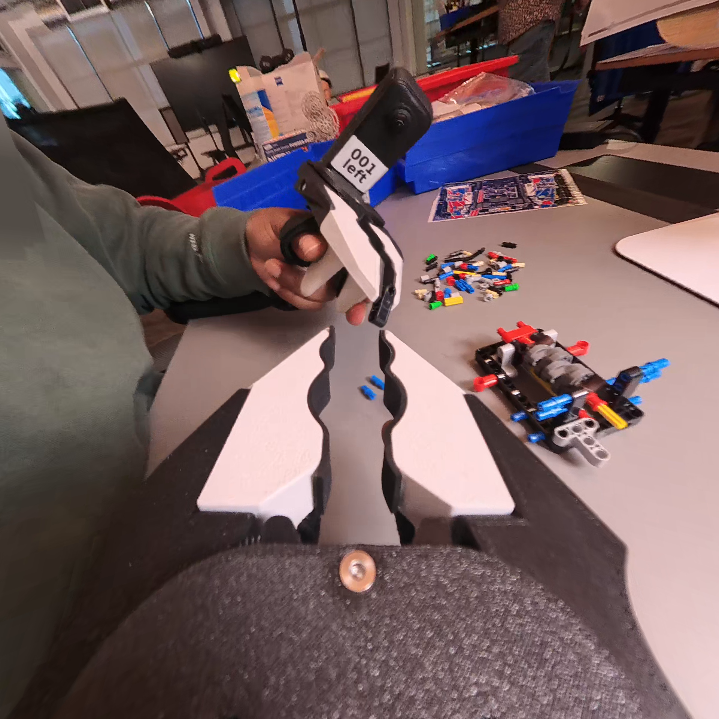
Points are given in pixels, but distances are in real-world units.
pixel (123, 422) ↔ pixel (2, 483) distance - 8.0 cm
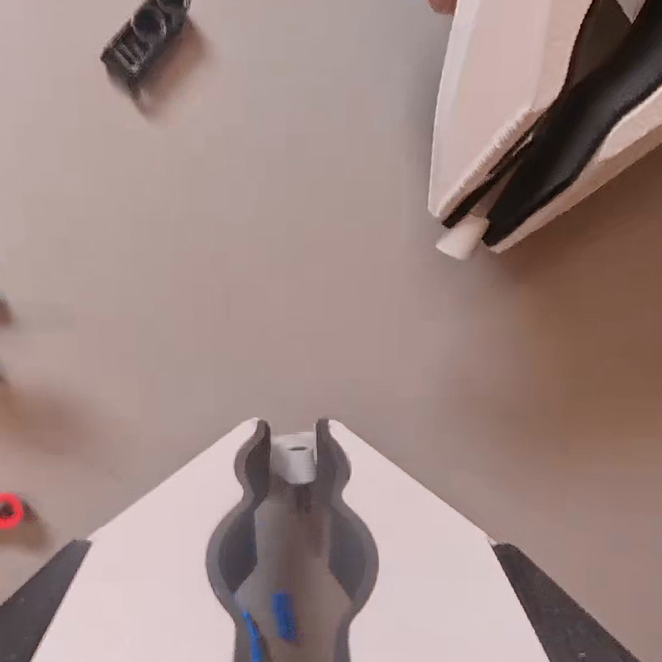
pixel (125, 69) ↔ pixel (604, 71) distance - 9.6 cm
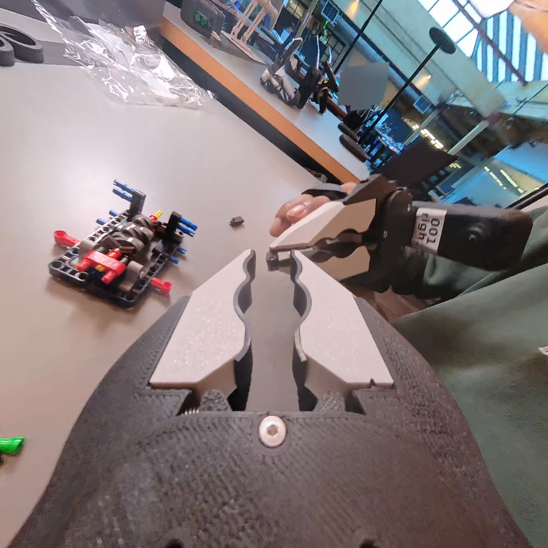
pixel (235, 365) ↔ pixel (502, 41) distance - 679.9 cm
